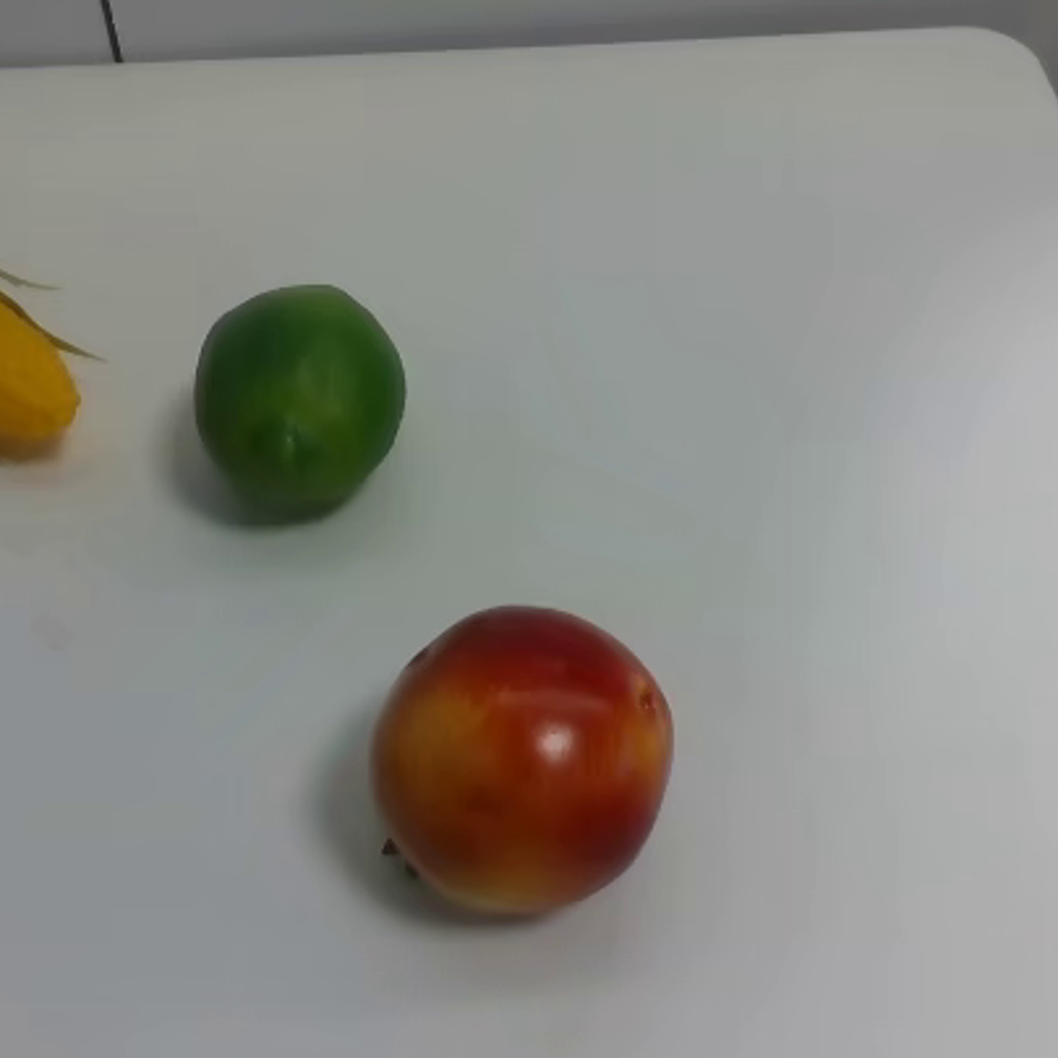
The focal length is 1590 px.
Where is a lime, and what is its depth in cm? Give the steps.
Pixel: (301, 390)
Opposite edges: (251, 299), (349, 495)
Size in pixels = √((349 - 251)² + (495 - 299)²) = 219 px
Physical size ≈ 6.8 cm
Depth = focal length × physical size / size in pixels = 1590 × 6.8 / 219 = 49.4 cm
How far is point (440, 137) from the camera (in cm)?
66.0
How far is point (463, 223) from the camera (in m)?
0.625
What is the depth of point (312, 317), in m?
0.487
